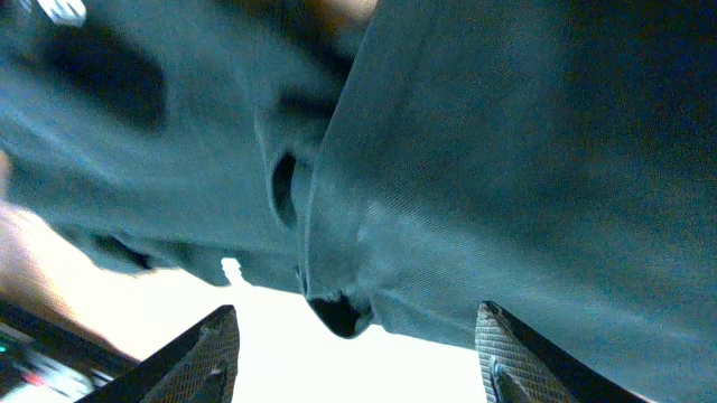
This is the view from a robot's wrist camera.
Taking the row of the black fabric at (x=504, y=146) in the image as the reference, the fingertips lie below it.
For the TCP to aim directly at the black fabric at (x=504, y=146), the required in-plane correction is 5 centimetres right and 4 centimetres up.
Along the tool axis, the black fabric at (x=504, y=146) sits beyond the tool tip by 5 centimetres.
